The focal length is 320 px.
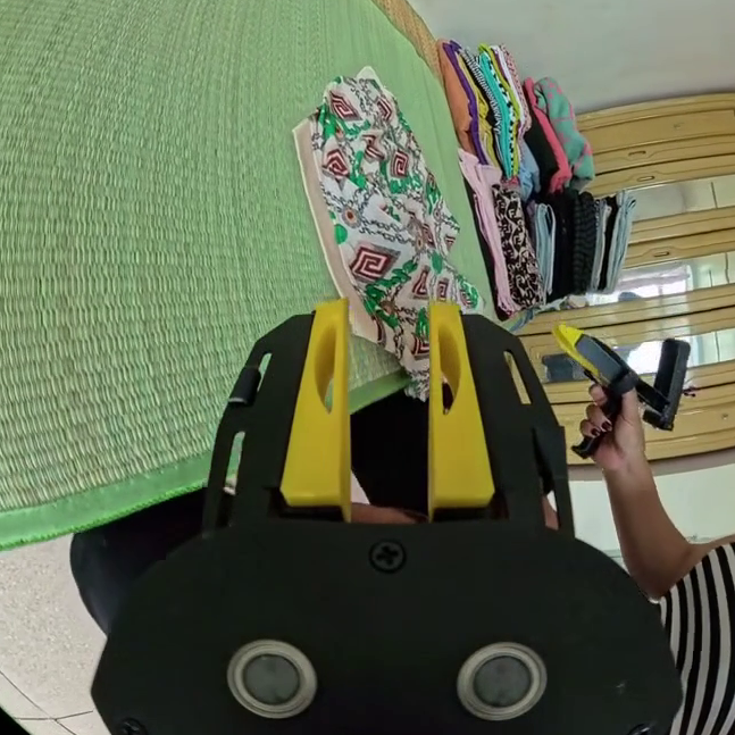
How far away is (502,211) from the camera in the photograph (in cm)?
62.9

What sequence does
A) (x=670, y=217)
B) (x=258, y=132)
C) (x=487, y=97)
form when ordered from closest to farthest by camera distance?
(x=258, y=132) → (x=487, y=97) → (x=670, y=217)

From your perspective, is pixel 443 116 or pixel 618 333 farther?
pixel 618 333

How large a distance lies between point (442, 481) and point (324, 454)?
0.091ft

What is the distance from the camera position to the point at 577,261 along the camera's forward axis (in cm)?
84.5

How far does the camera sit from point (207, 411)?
167mm

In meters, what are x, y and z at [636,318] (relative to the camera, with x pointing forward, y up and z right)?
(1.056, 0.167, 1.153)

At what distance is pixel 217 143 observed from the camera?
0.511ft

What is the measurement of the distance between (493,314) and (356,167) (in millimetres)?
494

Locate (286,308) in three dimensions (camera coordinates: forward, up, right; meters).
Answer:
(0.214, 0.040, -0.056)

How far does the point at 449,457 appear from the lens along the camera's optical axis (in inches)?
2.86

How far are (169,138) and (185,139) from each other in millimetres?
10

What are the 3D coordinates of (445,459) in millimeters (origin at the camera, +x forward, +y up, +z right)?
(72, -22, 18)

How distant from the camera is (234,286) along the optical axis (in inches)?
7.07

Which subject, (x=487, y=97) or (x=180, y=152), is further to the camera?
(x=487, y=97)

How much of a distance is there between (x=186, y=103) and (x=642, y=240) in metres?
1.54

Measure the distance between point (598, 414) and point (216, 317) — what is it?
0.38 meters

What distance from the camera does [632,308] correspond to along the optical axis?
3.468 ft

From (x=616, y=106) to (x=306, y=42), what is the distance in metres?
1.57

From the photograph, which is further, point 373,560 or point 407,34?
point 407,34

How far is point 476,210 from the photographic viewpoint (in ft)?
2.02

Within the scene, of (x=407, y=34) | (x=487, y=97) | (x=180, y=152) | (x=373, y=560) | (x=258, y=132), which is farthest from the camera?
(x=487, y=97)

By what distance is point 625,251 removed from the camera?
31.34 inches
